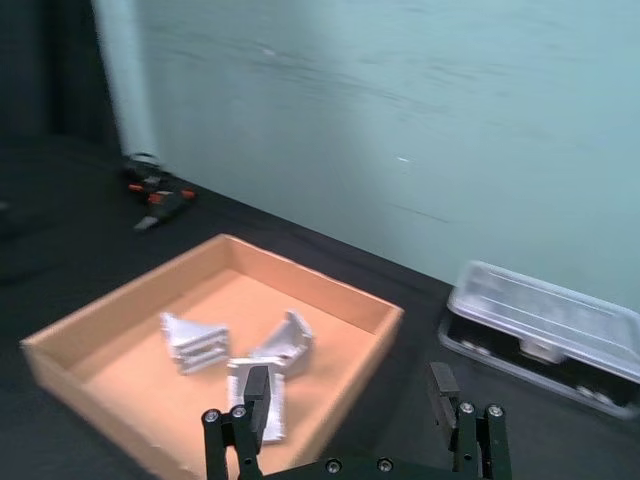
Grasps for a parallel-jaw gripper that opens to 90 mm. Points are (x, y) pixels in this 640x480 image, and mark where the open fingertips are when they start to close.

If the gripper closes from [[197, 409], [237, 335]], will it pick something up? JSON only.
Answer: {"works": false, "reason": "blocked"}

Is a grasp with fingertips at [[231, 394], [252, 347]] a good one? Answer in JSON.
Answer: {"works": false, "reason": "misses"}

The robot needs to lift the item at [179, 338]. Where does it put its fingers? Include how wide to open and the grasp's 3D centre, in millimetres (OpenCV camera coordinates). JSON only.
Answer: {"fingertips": [[147, 341], [242, 361]], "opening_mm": 80, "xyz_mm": [-99, 88, 312]}

